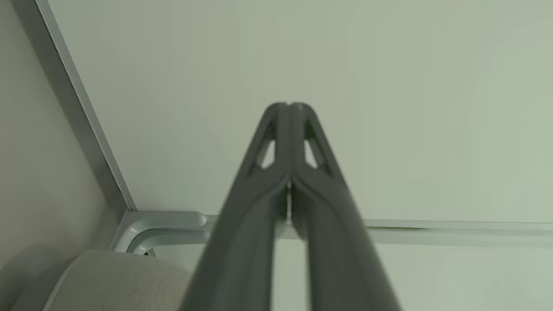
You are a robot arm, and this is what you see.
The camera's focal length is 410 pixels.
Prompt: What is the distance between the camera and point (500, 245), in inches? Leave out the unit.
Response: 32.8

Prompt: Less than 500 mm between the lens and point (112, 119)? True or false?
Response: False

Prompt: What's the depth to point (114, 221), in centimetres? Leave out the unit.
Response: 97.8

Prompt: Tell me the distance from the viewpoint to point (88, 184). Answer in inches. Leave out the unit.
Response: 34.2

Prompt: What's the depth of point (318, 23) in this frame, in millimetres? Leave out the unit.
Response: 580

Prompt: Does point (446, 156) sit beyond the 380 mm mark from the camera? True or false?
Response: True

